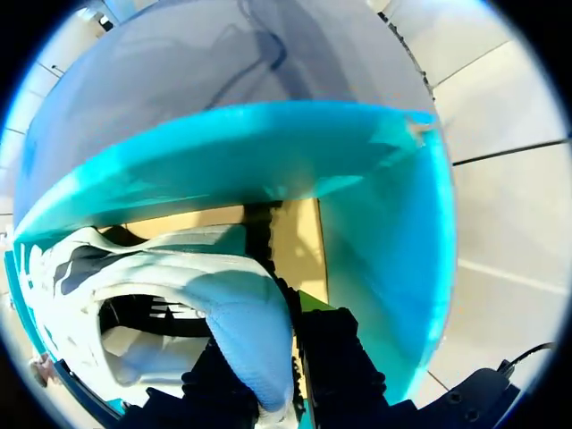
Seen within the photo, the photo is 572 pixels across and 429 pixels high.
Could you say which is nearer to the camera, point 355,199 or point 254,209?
point 355,199

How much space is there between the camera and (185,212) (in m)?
0.16

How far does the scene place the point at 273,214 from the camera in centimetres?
17.3

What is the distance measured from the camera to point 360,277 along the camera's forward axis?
10.4 centimetres

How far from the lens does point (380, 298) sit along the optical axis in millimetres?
81

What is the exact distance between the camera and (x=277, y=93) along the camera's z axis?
0.17 meters

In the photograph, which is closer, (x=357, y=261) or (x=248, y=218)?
(x=357, y=261)

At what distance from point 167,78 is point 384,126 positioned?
0.893 ft

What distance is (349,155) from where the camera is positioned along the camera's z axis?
61 millimetres

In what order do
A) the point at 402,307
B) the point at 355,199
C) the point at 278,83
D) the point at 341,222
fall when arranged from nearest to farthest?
the point at 402,307 < the point at 355,199 < the point at 341,222 < the point at 278,83

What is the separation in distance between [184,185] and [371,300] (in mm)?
113

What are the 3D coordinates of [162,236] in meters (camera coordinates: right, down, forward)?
(-0.115, 0.016, 0.151)

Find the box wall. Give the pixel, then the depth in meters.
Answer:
(268, 153), 0.055 meters

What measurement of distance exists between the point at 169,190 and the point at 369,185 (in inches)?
3.70

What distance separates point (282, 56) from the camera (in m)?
0.17

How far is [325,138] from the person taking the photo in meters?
0.05

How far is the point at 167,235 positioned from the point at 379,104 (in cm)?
28.0

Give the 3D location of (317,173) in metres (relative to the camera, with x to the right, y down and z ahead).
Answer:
(0.016, -0.021, 0.087)
